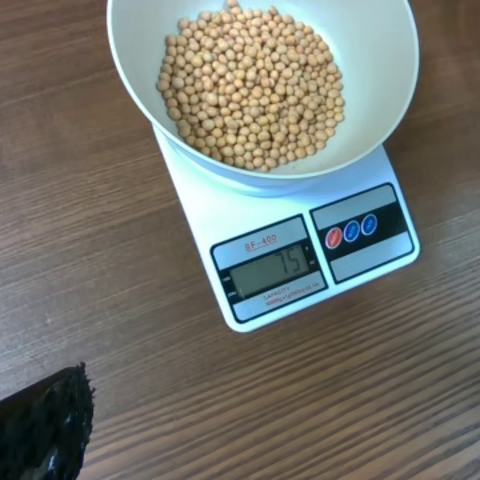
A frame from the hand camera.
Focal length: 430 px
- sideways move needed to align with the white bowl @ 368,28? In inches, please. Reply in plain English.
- Seen from the wrist camera, the white bowl @ 368,28 is offset from the fingertips by 1.7 inches to the right.
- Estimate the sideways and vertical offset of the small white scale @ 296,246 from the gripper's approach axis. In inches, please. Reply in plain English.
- To center the small white scale @ 296,246 on the tool axis, the gripper moves 0.2 inches to the left and 2.5 inches down.
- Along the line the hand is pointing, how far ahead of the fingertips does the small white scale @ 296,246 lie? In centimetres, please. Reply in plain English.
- The small white scale @ 296,246 lies ahead of the gripper tips, along the gripper axis, by 19.6 centimetres.
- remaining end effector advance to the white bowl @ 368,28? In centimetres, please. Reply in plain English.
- Only counting the approach direction, the white bowl @ 368,28 is forward of the fingertip plane by 23.8 centimetres.
